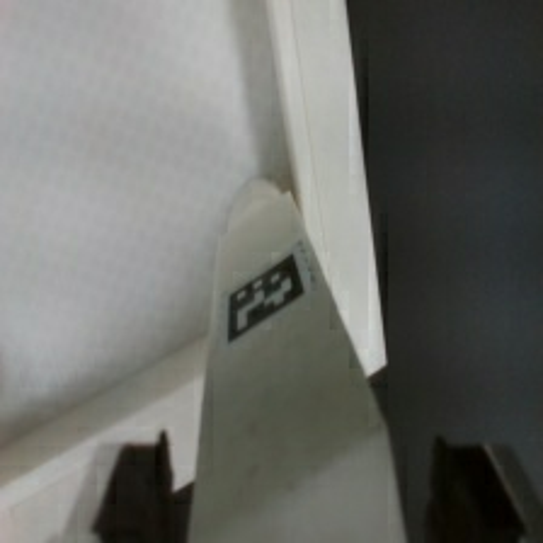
Query: Distance of the spot at pixel <236, 483> from the lens? Answer in millimeters. Number only.
Result: 66
Query: Depth comparison between the spot at pixel <527, 435> and the spot at pixel <447, 78>: which is farther?
Result: spot at pixel <527, 435>
Query: what is distance of the spot at pixel <139, 299> to the camera
Answer in millimeters. Number only.
Result: 188
Query: The spot at pixel <129, 214> is how far from the camera? Answer in millimeters. Number only.
Result: 181
Query: Quick check: how far is the spot at pixel <129, 214> from the spot at pixel <139, 299>? Answer in millimeters. Number only.
Result: 24
Query: How far from the spot at pixel <23, 464> is the spot at pixel <236, 483>? Answer in millimeters. Number only.
Result: 163
Query: Tell me the distance between the camera and the spot at pixel <199, 195>. Answer in millimeters. Number only.
Result: 183
Query: For this image, is the spot at pixel <23, 464> less than 300mm away from the camera? True or false?
Result: true
